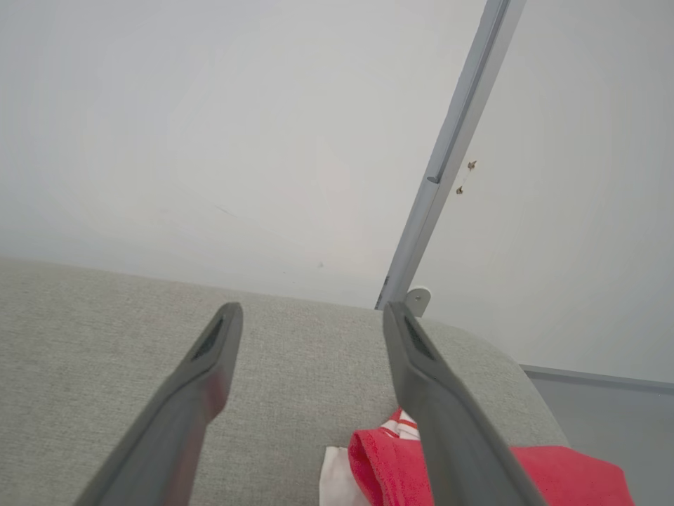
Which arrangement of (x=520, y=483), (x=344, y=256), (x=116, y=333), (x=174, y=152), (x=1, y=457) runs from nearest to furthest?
(x=520, y=483) → (x=1, y=457) → (x=116, y=333) → (x=174, y=152) → (x=344, y=256)

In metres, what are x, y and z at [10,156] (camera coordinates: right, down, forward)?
(-0.405, -0.121, 0.380)

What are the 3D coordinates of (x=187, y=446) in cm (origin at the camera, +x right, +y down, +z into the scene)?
(-2.9, 3.8, 6.5)

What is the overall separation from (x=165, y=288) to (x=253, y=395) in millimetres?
159

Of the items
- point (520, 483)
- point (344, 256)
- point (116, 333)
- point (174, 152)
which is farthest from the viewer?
point (344, 256)

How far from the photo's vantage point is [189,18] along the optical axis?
34.5cm

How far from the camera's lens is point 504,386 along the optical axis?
372 millimetres

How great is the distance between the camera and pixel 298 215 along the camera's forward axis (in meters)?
0.503

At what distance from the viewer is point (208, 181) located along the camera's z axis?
44.9 centimetres

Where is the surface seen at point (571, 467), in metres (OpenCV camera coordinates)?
(0.176, 0.161, 0.269)

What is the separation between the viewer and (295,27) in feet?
1.213

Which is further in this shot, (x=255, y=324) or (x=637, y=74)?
(x=637, y=74)

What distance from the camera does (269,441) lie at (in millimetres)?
244

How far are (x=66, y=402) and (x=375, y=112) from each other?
428 mm

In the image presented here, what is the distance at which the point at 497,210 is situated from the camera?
0.601 meters

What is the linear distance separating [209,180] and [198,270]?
15.0cm

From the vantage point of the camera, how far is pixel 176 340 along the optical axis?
295 millimetres

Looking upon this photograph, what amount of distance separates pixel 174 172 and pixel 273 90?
6.54 inches

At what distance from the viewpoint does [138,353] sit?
0.896ft

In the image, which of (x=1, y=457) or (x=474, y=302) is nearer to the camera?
(x=1, y=457)

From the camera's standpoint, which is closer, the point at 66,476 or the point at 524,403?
the point at 66,476

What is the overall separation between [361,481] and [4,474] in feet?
0.729

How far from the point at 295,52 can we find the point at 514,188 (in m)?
0.413
